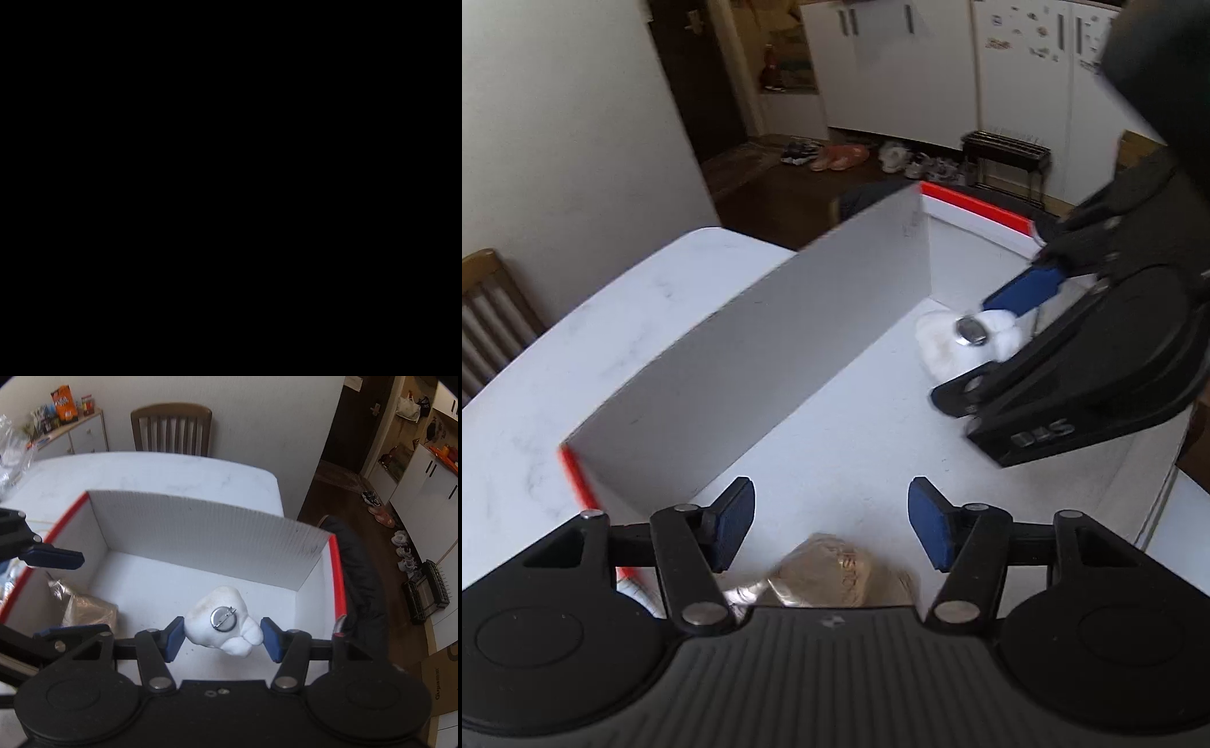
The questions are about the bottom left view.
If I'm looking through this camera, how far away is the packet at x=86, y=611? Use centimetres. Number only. 18.5
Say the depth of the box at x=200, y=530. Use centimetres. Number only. 22.5
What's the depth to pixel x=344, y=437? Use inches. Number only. 76.1
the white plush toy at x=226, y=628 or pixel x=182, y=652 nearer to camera white plush toy at x=226, y=628
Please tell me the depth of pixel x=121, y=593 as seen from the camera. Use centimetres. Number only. 24.8
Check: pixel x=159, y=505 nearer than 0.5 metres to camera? yes
